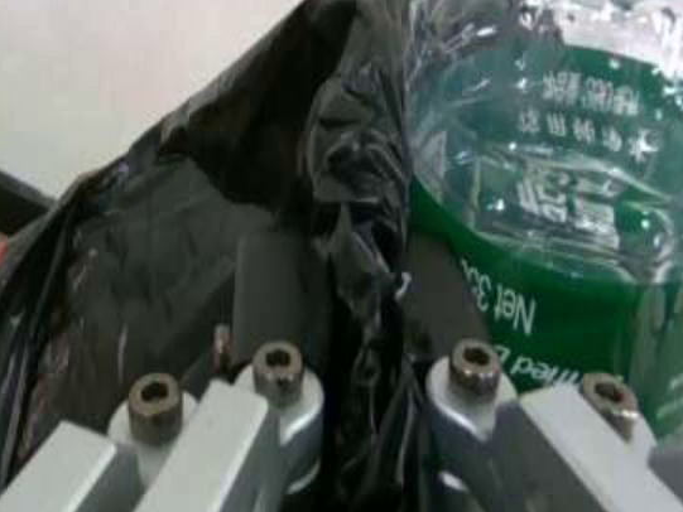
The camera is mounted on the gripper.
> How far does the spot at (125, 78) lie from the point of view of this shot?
0.44 m
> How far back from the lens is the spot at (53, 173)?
0.50 m
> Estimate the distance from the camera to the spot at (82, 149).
0.49 m
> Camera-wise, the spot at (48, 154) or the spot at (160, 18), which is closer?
the spot at (160, 18)
